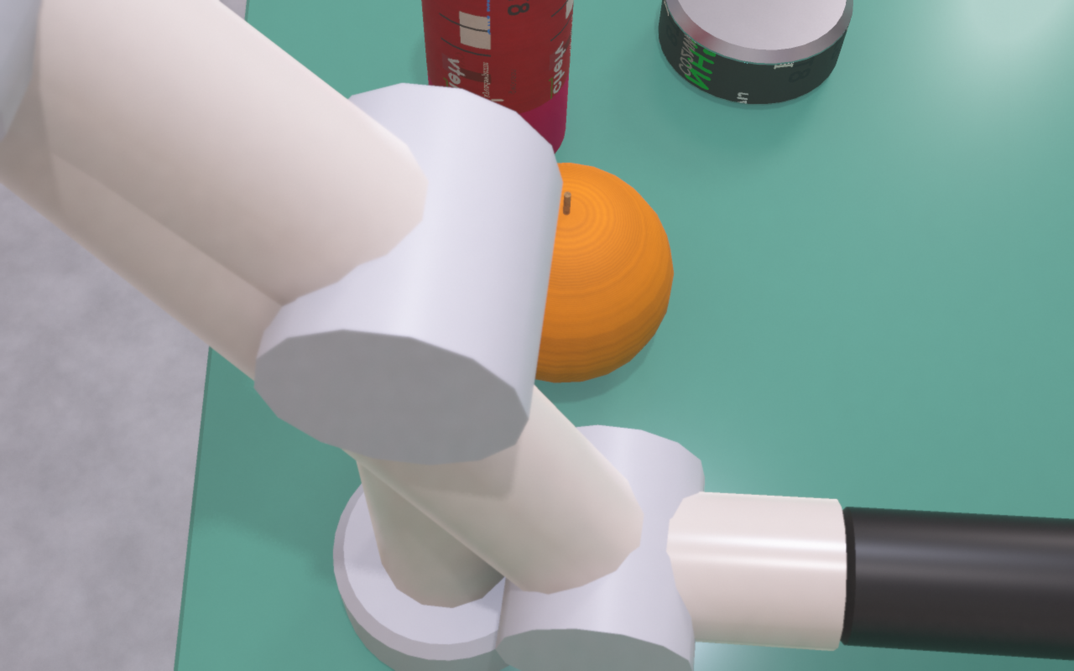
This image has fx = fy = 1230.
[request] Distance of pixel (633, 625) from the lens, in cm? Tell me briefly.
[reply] That's 34.2 centimetres.
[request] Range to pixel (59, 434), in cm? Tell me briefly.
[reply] About 122.3 centimetres.
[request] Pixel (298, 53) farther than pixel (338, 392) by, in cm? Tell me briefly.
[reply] It's 31.4 centimetres farther away.
